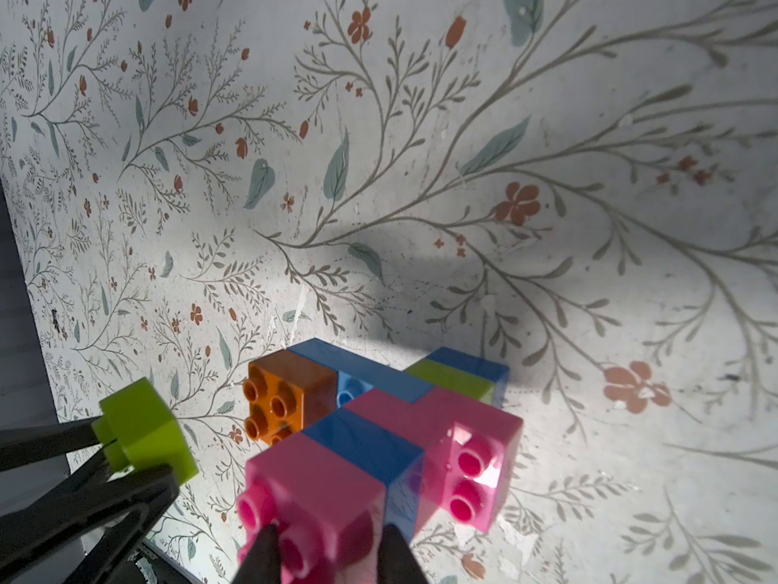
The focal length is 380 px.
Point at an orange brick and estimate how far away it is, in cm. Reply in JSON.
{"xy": [288, 389], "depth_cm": 14.1}
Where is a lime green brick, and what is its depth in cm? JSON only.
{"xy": [137, 429], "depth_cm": 13.7}
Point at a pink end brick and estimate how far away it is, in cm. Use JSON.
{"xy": [307, 491], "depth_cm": 9.0}
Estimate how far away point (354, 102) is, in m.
0.185
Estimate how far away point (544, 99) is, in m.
0.138
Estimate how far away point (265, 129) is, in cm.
22.2
